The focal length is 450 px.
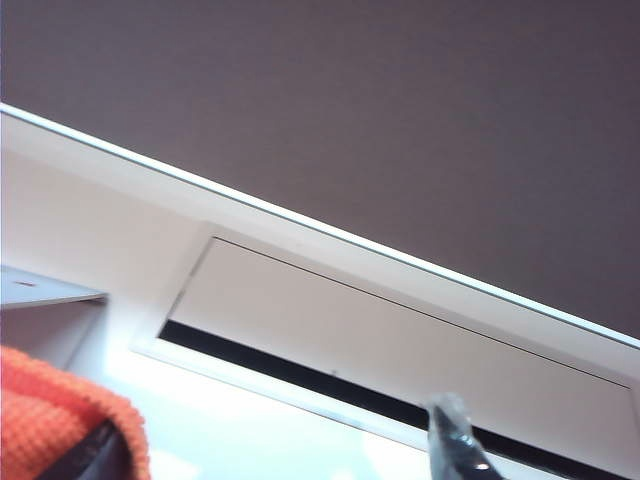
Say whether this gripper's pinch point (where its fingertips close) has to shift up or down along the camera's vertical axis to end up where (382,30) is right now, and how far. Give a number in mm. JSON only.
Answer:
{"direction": "up", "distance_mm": 152}

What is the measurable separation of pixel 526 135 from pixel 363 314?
0.17 m

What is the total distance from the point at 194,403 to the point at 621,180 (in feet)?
0.98

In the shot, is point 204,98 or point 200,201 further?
point 200,201

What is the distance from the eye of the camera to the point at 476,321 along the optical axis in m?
0.38

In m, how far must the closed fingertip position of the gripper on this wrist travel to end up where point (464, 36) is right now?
0.22

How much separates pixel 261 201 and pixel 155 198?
0.279ft

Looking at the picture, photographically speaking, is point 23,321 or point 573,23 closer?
point 573,23

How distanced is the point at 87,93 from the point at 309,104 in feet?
0.55

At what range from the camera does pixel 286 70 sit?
0.28 meters

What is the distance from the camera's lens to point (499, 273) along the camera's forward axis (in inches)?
14.78

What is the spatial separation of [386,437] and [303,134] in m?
0.21

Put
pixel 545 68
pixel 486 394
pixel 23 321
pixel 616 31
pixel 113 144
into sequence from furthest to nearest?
pixel 113 144 > pixel 486 394 > pixel 23 321 > pixel 545 68 > pixel 616 31

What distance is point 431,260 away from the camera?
381 mm

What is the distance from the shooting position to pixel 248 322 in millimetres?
325

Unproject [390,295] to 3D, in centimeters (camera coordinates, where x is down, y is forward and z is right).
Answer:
(4.7, 37.6, 5.4)

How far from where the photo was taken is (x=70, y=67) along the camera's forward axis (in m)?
0.32

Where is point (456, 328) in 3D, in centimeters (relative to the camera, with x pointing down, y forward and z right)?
(7.4, 37.4, 10.7)

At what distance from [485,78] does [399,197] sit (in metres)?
0.11

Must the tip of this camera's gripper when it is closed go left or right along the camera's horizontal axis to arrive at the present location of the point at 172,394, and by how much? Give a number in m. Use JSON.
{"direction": "left", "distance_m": 0.086}

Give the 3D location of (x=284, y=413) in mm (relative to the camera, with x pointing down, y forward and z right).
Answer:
(113, 294, -27)

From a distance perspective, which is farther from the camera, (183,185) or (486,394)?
(183,185)

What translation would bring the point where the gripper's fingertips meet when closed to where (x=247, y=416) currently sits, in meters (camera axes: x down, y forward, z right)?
(0.074, 0.190, -0.040)

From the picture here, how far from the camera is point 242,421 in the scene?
284 mm

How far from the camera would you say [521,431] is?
1.098 ft

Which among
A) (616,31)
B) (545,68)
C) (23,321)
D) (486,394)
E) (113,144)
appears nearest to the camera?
(616,31)

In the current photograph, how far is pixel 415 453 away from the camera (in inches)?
11.91
